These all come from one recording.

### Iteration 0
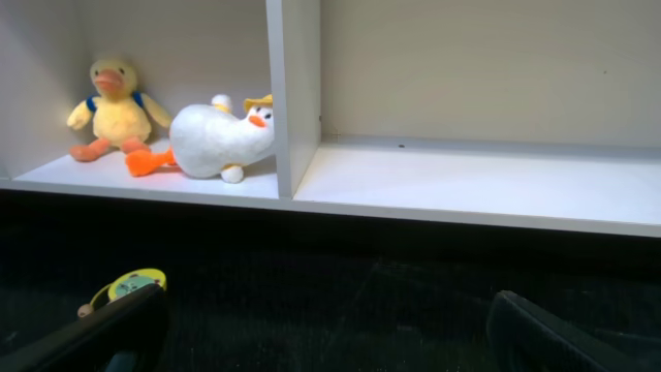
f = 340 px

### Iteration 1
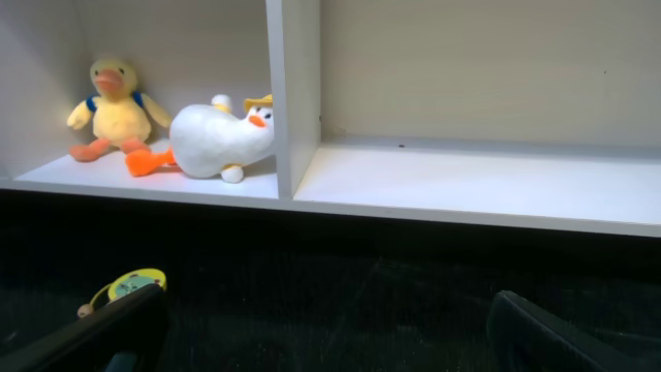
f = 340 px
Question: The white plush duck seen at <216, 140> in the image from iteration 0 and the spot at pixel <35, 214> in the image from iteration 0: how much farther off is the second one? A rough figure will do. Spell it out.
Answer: one hundred fifty millimetres

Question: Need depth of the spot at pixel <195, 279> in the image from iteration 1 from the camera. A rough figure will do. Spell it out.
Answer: three hundred fifty-seven millimetres

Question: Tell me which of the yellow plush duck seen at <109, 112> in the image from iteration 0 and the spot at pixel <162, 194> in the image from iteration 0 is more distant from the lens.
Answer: the yellow plush duck seen at <109, 112> in the image from iteration 0

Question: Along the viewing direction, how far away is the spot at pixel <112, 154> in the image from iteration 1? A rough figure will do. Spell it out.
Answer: four hundred twenty-one millimetres

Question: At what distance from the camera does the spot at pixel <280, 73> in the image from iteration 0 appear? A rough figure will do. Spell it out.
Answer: two hundred eighty millimetres

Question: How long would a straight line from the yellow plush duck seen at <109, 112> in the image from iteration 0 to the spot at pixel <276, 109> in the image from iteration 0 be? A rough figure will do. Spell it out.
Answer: two hundred fifty-eight millimetres

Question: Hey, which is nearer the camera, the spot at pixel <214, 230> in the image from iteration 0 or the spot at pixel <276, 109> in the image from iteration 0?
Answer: the spot at pixel <276, 109> in the image from iteration 0

